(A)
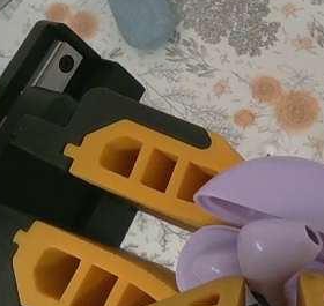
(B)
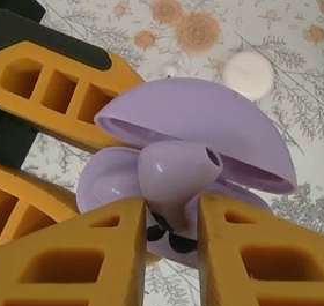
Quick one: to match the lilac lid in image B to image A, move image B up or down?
down
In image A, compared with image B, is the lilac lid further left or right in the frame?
right
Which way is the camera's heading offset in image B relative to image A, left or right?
right
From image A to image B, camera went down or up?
down
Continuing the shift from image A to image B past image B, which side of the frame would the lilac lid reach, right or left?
left
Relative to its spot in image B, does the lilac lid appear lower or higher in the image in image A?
lower
